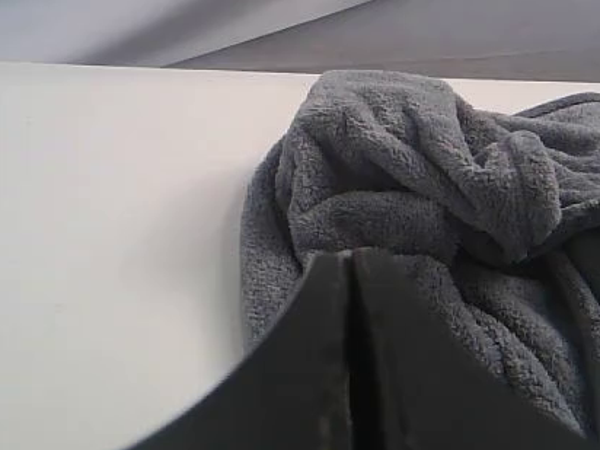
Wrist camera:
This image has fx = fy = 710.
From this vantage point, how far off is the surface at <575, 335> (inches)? About 14.4 in.
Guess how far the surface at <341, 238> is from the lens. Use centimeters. I'd say 38.0 cm.
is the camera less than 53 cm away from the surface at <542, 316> Yep
